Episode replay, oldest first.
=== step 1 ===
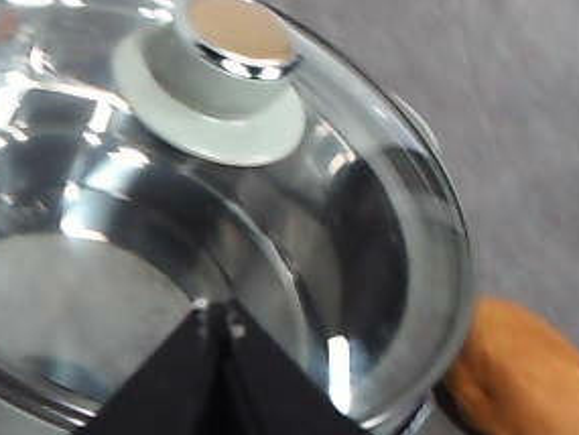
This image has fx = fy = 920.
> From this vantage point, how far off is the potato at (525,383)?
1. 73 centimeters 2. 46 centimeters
2
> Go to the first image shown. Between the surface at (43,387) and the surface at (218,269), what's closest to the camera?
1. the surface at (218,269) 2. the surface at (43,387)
2
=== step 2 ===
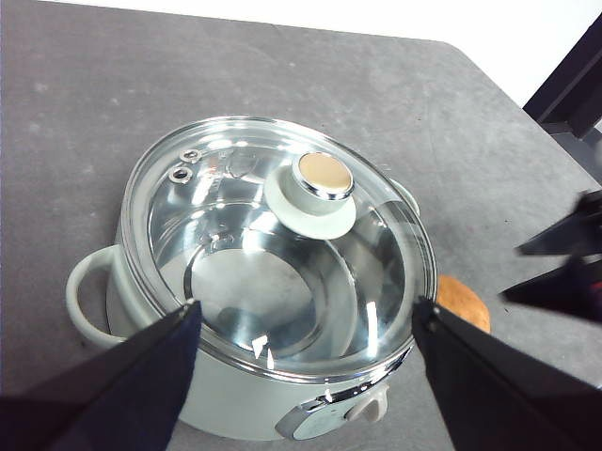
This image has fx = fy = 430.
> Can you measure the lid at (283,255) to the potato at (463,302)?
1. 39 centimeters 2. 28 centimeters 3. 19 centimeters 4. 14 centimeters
3
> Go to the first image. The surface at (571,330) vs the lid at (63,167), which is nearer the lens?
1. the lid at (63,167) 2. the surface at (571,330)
1
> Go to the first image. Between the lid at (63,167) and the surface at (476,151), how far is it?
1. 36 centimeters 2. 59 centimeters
1
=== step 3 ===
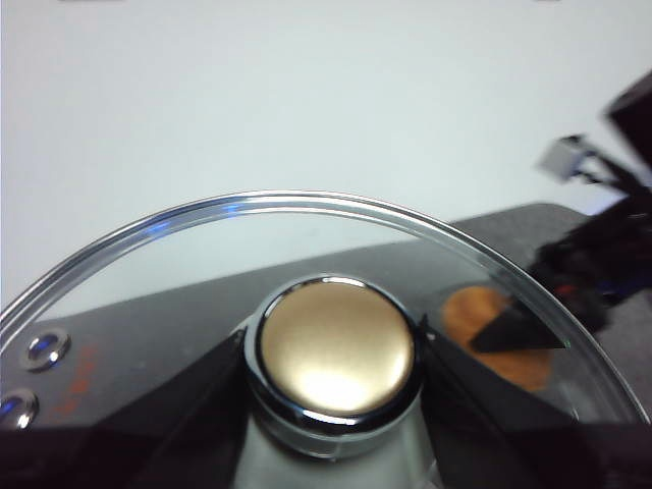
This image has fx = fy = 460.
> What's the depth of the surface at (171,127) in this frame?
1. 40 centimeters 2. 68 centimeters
2
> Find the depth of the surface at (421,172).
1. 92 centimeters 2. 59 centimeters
1
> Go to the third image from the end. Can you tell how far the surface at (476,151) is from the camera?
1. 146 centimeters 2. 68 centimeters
2
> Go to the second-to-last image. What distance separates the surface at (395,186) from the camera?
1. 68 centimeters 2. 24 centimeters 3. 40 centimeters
3
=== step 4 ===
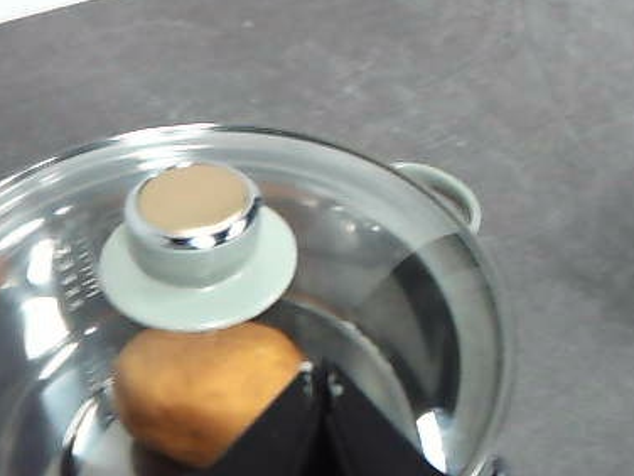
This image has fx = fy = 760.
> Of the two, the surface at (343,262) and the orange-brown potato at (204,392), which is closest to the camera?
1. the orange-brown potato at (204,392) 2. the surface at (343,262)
1
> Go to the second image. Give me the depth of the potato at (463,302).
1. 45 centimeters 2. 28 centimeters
1
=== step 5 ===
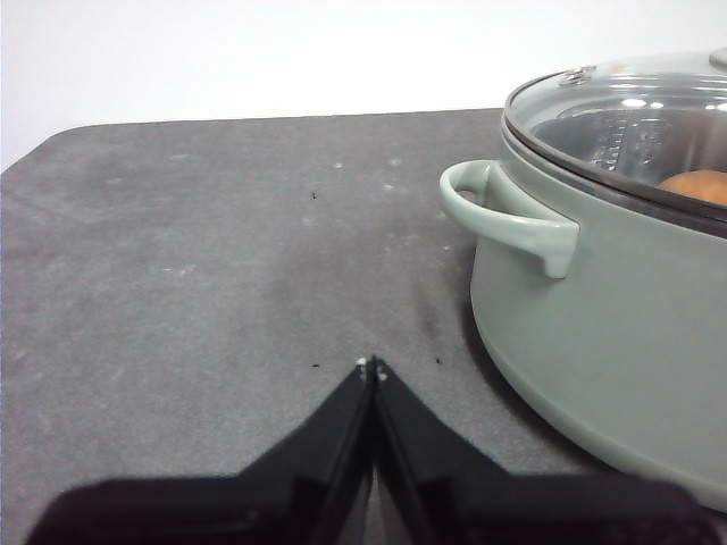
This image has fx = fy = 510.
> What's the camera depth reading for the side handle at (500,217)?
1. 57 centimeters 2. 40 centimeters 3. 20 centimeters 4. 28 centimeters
3
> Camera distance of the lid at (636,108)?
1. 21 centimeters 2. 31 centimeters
2
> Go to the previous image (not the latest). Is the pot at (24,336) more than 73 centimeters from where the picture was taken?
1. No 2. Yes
1
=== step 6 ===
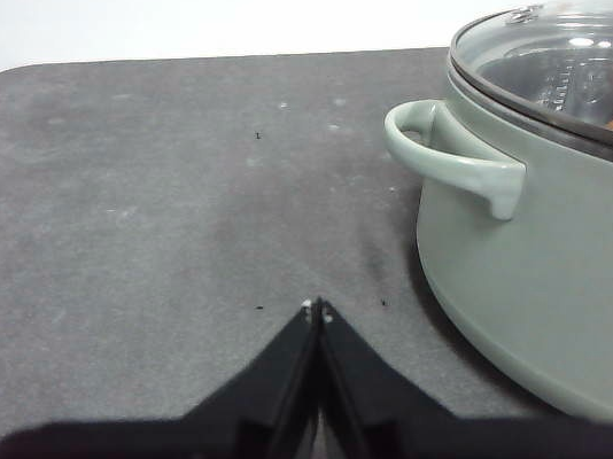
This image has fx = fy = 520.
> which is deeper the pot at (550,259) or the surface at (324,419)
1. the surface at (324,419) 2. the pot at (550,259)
2
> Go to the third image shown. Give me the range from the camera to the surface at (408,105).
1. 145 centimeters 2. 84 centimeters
2
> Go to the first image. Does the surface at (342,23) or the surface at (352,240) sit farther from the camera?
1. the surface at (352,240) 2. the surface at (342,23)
2
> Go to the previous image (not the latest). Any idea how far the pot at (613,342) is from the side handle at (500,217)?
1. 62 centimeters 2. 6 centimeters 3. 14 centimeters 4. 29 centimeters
2
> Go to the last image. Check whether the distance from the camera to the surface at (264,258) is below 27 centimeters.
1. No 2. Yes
1
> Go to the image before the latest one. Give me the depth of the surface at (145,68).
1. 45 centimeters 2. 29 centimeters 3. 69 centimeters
3
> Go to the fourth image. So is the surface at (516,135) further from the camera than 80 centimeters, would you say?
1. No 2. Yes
1
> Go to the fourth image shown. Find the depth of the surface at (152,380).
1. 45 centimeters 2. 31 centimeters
2
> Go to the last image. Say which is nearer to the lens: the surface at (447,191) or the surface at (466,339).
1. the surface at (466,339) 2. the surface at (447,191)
2
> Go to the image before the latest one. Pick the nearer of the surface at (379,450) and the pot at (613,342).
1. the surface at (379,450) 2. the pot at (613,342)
1
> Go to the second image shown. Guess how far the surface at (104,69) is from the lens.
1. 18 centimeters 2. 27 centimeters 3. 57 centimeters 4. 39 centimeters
3
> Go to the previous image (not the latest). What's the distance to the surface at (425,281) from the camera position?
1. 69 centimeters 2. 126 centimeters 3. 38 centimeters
3
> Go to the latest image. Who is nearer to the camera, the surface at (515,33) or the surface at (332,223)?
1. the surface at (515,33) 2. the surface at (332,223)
1
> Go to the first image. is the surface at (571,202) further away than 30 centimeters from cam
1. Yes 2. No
1
